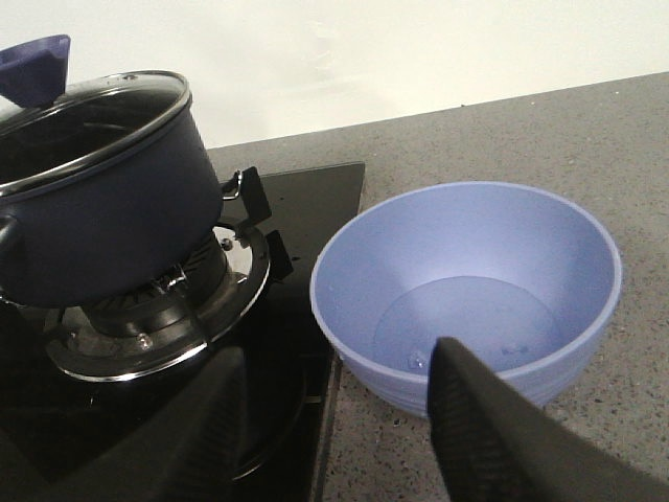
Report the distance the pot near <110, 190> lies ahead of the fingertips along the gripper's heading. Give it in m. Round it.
0.17 m
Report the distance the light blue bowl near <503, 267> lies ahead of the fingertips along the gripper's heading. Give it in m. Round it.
0.19 m
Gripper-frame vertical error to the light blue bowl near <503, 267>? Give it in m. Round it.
0.06 m down
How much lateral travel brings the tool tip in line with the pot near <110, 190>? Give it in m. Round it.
0.12 m to the left
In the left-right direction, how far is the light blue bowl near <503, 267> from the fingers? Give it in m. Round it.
0.11 m to the right
